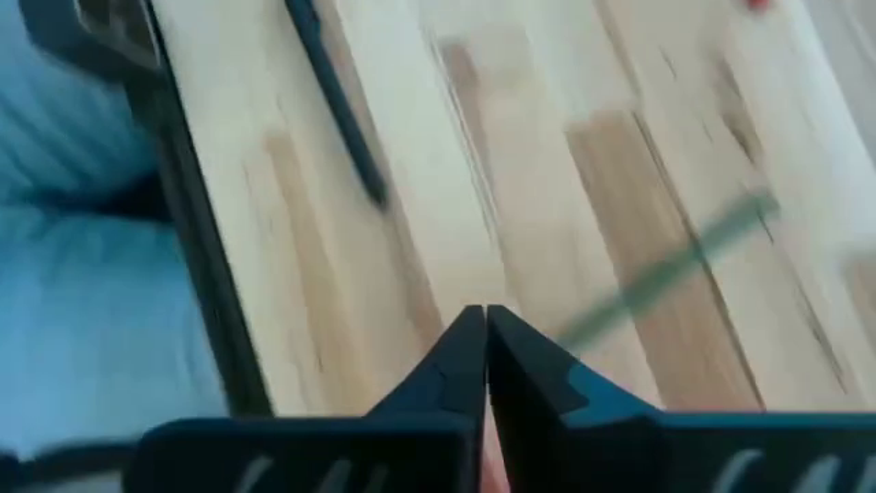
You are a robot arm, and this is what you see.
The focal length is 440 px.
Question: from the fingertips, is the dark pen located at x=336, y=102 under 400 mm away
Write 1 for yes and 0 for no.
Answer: 1

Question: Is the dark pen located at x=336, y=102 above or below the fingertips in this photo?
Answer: The dark pen located at x=336, y=102 appears above the fingertips in the photo.

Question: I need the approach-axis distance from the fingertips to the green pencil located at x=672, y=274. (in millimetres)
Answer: Around 95 mm to go.

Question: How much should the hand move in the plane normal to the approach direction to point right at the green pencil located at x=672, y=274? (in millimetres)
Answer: Move 96 mm right and 30 mm down.

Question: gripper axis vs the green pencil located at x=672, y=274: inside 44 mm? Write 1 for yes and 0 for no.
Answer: 0

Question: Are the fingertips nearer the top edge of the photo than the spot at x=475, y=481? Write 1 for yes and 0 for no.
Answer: 1.

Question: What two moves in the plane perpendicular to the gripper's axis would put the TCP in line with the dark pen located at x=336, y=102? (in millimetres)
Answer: Shift 66 mm left and 46 mm up.

